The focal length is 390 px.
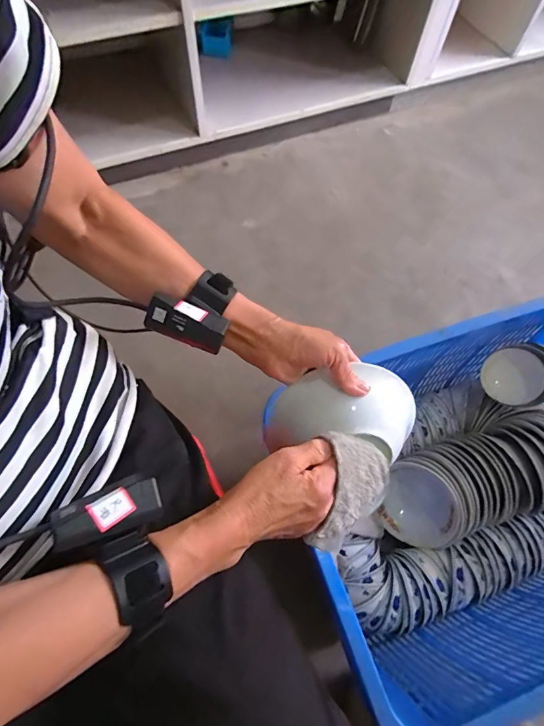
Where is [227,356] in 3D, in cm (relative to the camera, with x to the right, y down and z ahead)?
(-11.9, -1.9, 104.8)

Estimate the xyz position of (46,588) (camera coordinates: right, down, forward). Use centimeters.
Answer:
(-13.7, 13.8, 23.7)

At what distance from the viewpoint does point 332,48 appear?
160.2cm

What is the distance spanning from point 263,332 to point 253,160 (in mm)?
1265

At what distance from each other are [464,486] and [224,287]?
25.27 inches

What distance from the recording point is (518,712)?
1.472ft

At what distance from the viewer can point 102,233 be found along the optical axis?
1.092 feet

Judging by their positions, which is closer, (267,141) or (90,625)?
(90,625)

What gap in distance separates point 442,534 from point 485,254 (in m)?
0.938

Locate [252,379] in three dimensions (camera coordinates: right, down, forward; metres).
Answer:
(-0.052, 0.045, 1.047)

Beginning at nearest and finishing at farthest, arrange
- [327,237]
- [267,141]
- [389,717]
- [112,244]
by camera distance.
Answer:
1. [112,244]
2. [389,717]
3. [327,237]
4. [267,141]

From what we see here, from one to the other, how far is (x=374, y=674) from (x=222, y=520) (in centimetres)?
32.2

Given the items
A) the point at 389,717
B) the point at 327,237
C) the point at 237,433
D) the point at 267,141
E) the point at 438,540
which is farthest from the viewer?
the point at 267,141

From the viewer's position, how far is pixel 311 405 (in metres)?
0.424

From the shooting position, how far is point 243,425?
1.045 m

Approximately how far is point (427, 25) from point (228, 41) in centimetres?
73.2

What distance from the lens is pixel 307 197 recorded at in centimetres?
139.8

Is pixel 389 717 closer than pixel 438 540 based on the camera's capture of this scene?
Yes

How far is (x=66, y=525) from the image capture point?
0.834 ft

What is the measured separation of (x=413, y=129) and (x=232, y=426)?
134.1 cm

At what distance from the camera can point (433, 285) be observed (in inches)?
45.35

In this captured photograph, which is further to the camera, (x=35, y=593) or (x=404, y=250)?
(x=404, y=250)

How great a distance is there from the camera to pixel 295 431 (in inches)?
17.21
